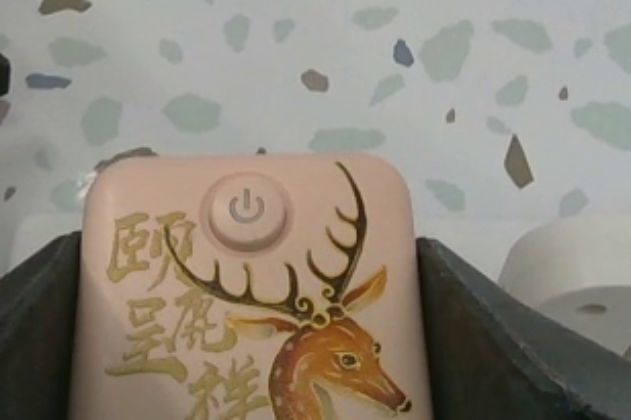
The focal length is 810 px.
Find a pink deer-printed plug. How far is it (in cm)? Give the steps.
Position in the image: (253, 365)
Edge pixels: (76, 341), (423, 334)
Span in the image = √((423 - 76)² + (341 - 334)²) = 347 px
Actual span ≈ 5.4 cm
Distance = focal length · actual span / span in the image = 810 · 5.4 / 347 = 12.6 cm
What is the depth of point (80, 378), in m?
0.123
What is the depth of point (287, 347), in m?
0.124
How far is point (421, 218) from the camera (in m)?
0.248
